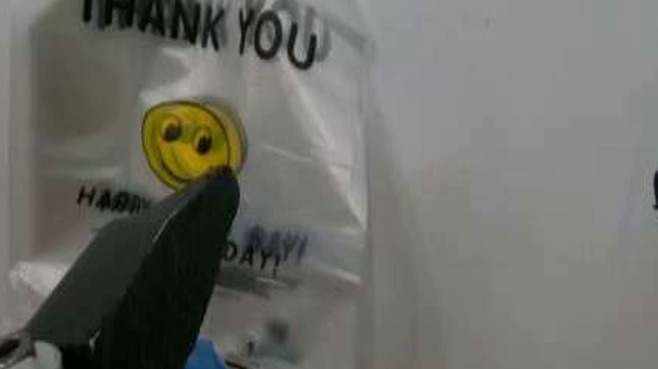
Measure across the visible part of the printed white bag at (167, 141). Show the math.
Real size ≈ 30.2 cm
Edge pixels: (10, 140), (362, 143)
Apparent size = √((362 - 10)² + (143 - 140)²) = 352 px
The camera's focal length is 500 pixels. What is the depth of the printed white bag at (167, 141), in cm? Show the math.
Depth = focal length · real size / apparent size = 500 · 30.2 / 352 = 42.9 cm
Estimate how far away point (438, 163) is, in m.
0.448
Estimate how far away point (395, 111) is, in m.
0.448
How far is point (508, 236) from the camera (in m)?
0.448
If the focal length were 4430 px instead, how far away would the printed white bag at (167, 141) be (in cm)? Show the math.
Depth = focal length · real size / apparent size = 4430 · 30.2 / 352 = 380.1 cm
